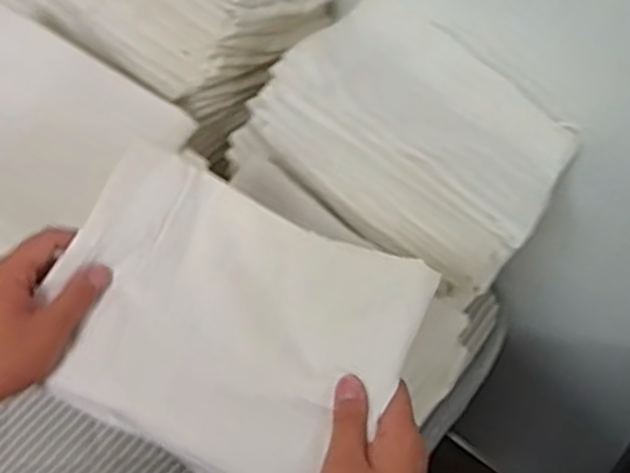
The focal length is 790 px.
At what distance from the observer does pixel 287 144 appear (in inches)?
31.44

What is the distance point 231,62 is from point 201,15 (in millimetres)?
55

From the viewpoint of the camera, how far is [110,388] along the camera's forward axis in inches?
22.25

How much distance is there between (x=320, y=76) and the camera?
71.4cm

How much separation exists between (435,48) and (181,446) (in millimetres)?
465

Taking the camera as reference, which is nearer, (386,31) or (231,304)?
(231,304)

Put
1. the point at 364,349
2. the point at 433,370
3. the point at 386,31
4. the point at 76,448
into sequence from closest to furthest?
the point at 364,349 → the point at 433,370 → the point at 386,31 → the point at 76,448

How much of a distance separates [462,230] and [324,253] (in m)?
0.18

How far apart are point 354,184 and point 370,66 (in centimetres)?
11.6

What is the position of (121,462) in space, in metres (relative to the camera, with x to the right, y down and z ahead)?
(-0.218, 0.256, 0.902)

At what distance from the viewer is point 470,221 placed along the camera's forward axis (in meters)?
0.71

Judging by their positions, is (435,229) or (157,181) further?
(435,229)

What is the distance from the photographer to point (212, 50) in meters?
0.77

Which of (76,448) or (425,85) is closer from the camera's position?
(425,85)

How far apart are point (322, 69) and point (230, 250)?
20.9 centimetres

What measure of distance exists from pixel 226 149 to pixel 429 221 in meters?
0.24

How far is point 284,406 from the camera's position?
1.891 ft

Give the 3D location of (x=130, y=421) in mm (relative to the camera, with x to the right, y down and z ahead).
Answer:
(-130, 132, 566)

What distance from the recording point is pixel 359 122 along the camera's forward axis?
722 millimetres

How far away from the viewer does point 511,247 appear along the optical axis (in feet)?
2.28

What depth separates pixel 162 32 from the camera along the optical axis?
788 millimetres

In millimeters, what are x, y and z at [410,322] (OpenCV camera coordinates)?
(67, 61, 560)

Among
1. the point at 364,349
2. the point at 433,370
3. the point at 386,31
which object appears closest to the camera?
the point at 364,349
